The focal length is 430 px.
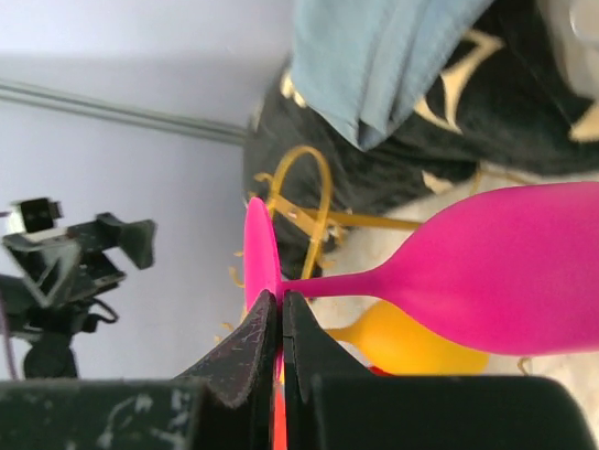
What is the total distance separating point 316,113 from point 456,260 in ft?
1.620

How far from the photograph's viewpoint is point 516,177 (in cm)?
53.8

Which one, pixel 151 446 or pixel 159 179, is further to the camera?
pixel 159 179

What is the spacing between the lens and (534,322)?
0.144 metres

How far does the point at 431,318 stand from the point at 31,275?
44.0cm

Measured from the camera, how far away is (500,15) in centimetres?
46.1

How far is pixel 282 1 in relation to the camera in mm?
695

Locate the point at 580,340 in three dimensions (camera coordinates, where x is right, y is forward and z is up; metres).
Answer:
(0.097, 0.147, -0.040)

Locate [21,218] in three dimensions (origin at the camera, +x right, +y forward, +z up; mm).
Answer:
(-330, 504, 7)

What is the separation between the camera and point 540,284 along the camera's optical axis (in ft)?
0.469

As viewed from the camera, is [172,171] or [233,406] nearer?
[233,406]

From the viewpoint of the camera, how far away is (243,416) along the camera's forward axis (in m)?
0.045

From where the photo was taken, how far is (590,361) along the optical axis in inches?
17.41

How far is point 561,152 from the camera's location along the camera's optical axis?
44.5cm

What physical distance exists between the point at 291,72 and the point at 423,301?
0.505 meters

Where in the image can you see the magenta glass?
(537, 269)

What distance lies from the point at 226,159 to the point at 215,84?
19.6 centimetres

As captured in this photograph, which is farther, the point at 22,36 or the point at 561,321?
the point at 22,36
